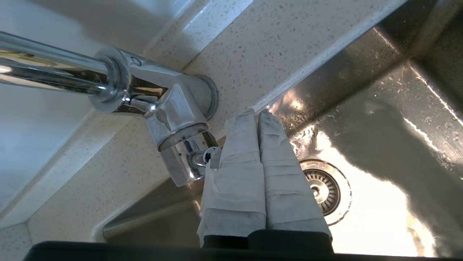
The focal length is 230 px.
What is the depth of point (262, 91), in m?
0.232
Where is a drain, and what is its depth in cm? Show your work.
Location: (327, 180)
Endpoints: (318, 160), (343, 217)
Span in the image = √((343 - 318)² + (217 - 160)²) = 62 px
Real span ≈ 10.3 cm
Depth = focal length · real span / span in the image = 230 · 10.3 / 62 = 38.2 cm
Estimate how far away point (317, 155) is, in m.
0.409
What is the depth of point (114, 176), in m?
0.319
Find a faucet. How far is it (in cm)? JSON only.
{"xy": [168, 105], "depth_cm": 18.6}
